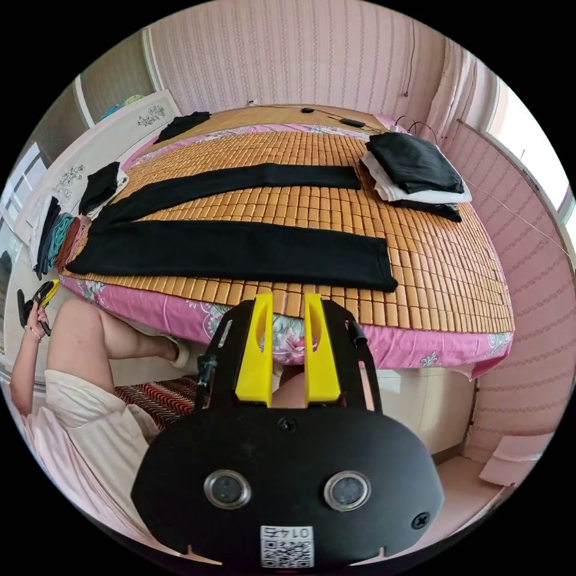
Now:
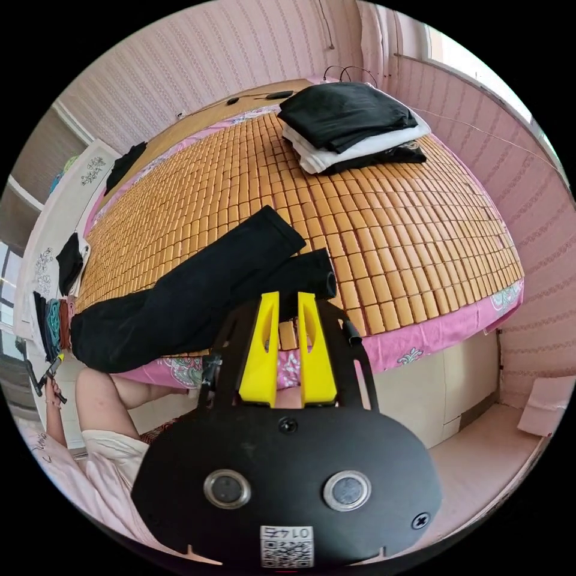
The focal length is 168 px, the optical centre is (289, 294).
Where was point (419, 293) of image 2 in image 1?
[445, 310]
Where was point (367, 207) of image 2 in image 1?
[417, 239]
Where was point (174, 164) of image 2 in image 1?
[247, 141]
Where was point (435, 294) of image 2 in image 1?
[454, 315]
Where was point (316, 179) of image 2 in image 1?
[384, 205]
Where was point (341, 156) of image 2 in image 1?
[408, 196]
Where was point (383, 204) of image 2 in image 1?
[428, 241]
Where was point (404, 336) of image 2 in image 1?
[431, 337]
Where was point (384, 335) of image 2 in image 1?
[420, 332]
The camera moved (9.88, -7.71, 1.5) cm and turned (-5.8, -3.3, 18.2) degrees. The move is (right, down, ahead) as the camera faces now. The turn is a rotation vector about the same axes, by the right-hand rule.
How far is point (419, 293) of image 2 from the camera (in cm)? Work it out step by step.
Same point in image 1: (445, 310)
Lens distortion: too large to triangulate
Depth ~ 18.0 cm
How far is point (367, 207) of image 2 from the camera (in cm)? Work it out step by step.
Same point in image 1: (417, 239)
Lens distortion: too large to triangulate
Depth ~ 22.0 cm
